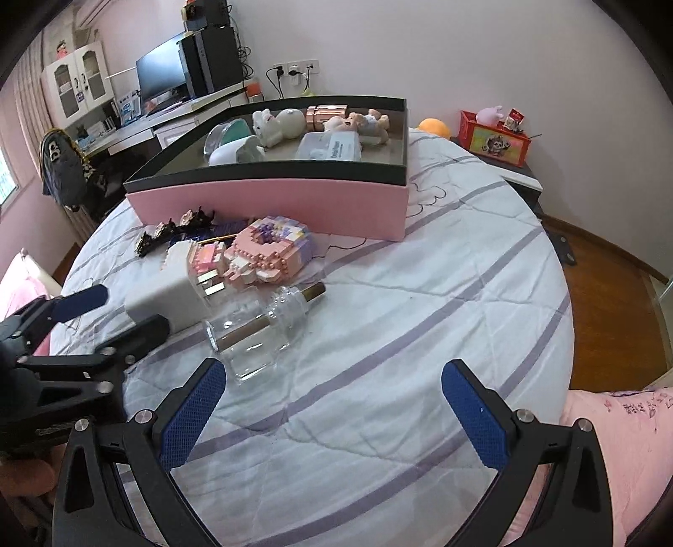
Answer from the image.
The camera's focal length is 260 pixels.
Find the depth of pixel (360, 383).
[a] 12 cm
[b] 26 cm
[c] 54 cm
a

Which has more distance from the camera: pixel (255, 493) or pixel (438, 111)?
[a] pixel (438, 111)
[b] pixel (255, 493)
a

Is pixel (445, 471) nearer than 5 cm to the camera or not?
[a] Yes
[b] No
b

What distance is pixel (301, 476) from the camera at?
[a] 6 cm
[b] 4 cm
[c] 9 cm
c

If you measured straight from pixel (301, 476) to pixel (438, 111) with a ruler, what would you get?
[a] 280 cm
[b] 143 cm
b

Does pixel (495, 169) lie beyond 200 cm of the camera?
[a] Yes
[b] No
b

